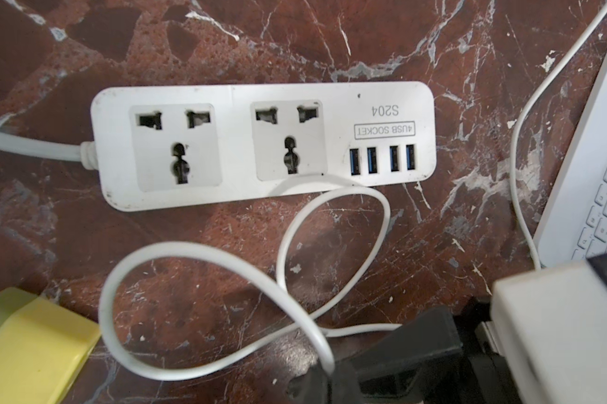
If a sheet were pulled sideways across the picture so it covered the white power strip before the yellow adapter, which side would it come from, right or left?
Right.
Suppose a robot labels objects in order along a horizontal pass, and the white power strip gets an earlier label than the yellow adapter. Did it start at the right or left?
Right.
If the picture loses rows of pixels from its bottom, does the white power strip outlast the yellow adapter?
Yes.
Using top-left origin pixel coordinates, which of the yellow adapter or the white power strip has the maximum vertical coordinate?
The yellow adapter.
